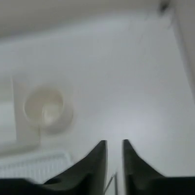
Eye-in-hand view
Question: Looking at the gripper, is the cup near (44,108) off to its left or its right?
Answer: left

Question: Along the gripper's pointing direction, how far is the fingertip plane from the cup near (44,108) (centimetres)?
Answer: 20.4

